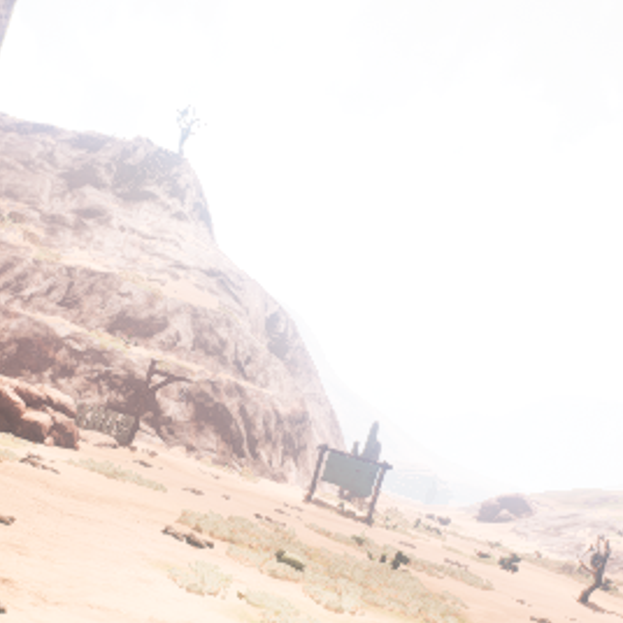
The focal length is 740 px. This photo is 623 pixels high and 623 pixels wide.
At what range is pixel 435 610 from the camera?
11.2 metres

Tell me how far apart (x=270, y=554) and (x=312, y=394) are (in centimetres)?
4372

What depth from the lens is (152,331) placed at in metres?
32.6

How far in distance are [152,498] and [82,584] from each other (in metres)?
7.28

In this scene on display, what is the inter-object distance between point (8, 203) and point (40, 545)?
133 ft

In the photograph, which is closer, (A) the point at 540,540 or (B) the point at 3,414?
(B) the point at 3,414

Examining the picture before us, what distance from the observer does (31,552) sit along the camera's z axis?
7128 millimetres

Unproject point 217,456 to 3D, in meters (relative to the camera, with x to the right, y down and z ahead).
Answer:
(-3.72, 5.59, 27.57)

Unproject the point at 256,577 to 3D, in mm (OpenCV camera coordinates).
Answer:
(-798, 3671, 9892)

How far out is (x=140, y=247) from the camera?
42.8 m

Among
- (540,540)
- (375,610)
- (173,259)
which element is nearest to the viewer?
(375,610)

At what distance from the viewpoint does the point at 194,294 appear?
126 ft

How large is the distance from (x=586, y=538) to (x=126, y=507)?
40327 mm

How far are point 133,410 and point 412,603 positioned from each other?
17.5 m

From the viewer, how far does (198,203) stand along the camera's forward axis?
187ft

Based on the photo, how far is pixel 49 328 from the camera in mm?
27996

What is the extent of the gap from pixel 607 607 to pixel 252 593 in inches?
701

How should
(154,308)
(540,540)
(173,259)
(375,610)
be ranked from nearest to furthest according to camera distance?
1. (375,610)
2. (154,308)
3. (173,259)
4. (540,540)

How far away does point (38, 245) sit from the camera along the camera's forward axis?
122 feet

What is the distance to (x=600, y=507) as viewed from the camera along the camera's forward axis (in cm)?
5674

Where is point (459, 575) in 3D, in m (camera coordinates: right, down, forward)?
(3.14, 5.96, 16.90)
